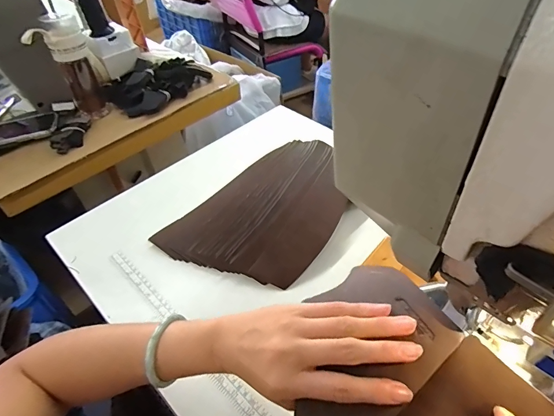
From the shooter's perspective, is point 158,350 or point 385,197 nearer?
point 385,197

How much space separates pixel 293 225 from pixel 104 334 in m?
0.259

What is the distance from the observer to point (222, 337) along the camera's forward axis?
0.988 ft

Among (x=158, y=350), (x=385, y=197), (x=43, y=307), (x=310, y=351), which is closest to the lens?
(x=385, y=197)

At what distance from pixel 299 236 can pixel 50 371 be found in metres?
0.308

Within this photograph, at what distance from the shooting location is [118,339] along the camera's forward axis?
0.358 m

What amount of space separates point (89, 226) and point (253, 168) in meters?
0.279

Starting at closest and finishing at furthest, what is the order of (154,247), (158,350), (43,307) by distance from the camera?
(158,350)
(154,247)
(43,307)

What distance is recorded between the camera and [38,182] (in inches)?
25.39

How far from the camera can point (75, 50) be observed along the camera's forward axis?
0.672m

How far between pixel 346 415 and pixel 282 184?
347 millimetres

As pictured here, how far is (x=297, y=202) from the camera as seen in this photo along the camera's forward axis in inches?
20.20

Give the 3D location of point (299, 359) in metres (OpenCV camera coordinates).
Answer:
(0.016, 0.103, 0.250)

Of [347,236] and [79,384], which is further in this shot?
[347,236]

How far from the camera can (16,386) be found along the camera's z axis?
32.6cm

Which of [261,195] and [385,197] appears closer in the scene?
[385,197]

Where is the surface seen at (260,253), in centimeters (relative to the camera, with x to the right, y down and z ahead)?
(-2.3, 6.1, 50.0)

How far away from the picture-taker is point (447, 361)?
0.822ft

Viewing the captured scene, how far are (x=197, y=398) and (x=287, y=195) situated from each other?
0.275m

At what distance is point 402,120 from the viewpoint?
13.1cm

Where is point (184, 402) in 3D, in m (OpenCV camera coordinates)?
(-0.098, 0.207, 0.399)

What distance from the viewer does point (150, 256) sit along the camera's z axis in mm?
550

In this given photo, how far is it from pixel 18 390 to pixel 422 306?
1.136 ft
